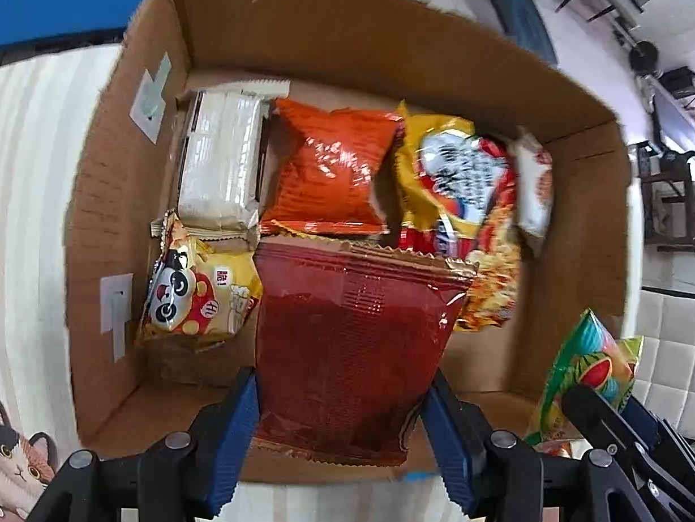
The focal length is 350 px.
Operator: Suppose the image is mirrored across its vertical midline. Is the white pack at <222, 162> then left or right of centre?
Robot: Right
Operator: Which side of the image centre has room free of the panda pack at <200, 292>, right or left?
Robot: Right
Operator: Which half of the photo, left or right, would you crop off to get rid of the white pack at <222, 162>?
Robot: Left
